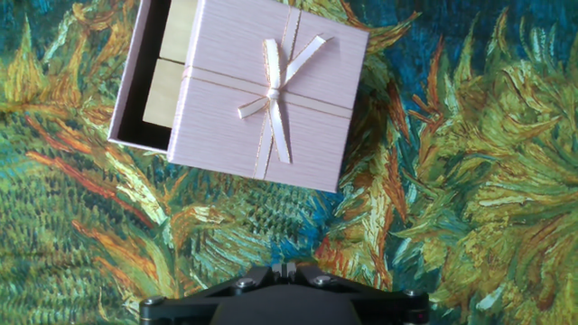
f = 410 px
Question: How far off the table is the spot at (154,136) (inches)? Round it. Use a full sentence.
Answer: Relative to the table, the height of the spot at (154,136) is 2 inches.

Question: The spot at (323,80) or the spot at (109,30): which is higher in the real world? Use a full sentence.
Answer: The one that's higher is the spot at (323,80).

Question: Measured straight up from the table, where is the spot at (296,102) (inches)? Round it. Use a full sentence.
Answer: Measured up from the table, the spot at (296,102) is at 3 inches.

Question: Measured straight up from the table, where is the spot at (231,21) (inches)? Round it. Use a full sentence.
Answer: Measured up from the table, the spot at (231,21) is at 4 inches.

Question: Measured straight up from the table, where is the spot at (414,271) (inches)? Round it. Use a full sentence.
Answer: Measured up from the table, the spot at (414,271) is at 0 inches.

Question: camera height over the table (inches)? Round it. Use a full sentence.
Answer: The camera is 17 inches above the table.

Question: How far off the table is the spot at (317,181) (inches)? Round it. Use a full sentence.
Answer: The spot at (317,181) is 2 inches above the table.

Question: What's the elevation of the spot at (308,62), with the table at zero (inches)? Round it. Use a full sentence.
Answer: The spot at (308,62) is 3 inches above the table.

